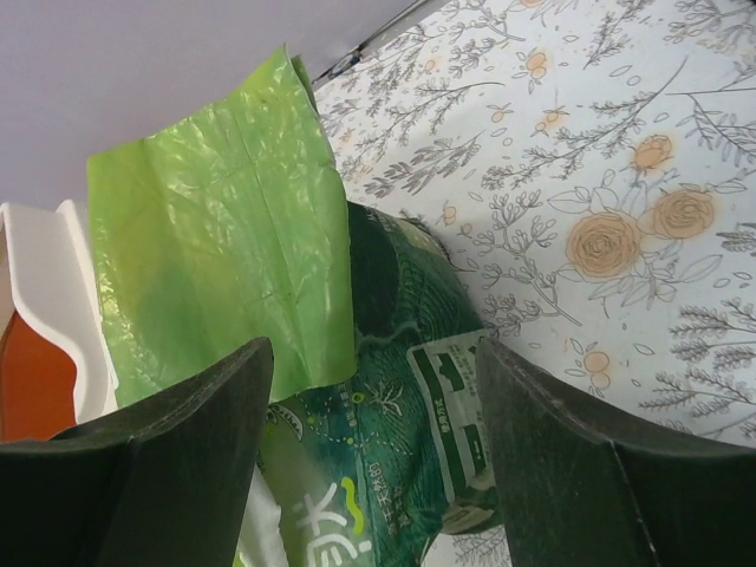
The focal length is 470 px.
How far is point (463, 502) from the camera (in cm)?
20.8
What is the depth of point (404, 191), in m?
0.363
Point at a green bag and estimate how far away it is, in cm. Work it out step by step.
Location: (219, 212)
Edge pixels: (92, 250), (346, 215)
Span in pixels = sqrt((346 - 92)^2 + (250 - 215)^2) = 256 px
Real span: about 10.5 cm
Distance = focal length * real span / span in pixels = 470 * 10.5 / 256 = 19.3 cm
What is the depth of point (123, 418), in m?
0.082
